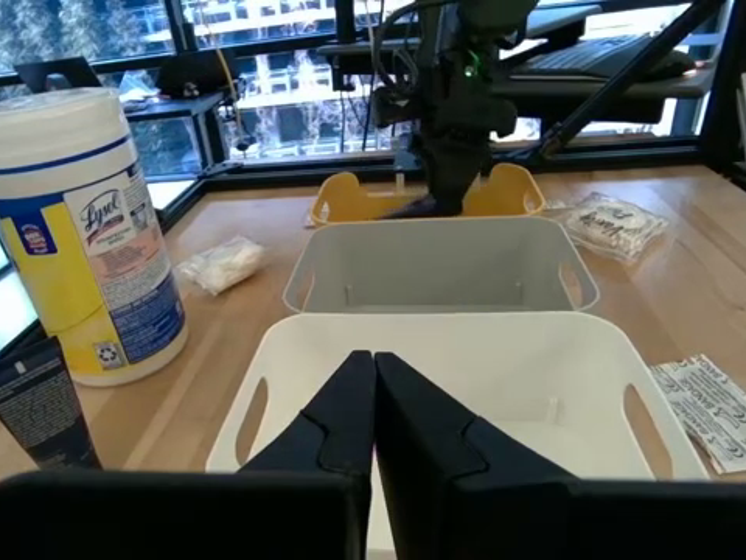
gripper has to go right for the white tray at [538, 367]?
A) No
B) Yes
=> B) Yes
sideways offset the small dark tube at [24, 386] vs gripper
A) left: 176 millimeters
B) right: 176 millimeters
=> A) left: 176 millimeters
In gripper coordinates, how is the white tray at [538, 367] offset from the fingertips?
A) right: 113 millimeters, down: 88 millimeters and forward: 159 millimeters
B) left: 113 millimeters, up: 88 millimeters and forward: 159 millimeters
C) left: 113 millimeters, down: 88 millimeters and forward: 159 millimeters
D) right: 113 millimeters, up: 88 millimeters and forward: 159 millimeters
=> A) right: 113 millimeters, down: 88 millimeters and forward: 159 millimeters
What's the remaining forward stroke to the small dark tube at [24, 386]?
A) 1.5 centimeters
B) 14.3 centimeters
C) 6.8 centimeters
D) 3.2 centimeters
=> B) 14.3 centimeters
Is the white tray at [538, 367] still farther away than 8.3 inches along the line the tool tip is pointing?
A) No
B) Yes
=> A) No
